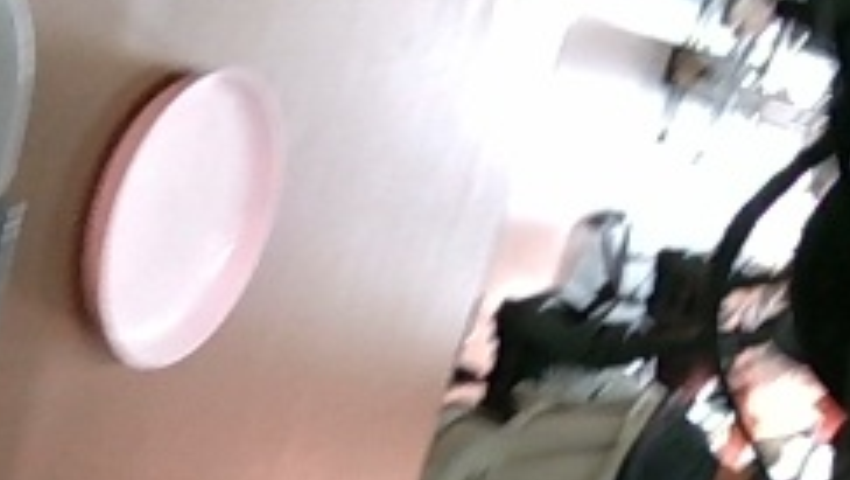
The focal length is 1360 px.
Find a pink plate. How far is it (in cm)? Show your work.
Pixel: (180, 222)
Edges: (126, 363), (235, 71)
Size in the image = √((235 − 126)² + (363 − 71)²) = 312 px
Real size ≈ 18.9 cm
Depth = focal length × real size / size in the image = 1360 × 18.9 / 312 = 82.4 cm
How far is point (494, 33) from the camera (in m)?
1.26
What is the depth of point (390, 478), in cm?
146.0
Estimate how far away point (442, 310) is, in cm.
141.9
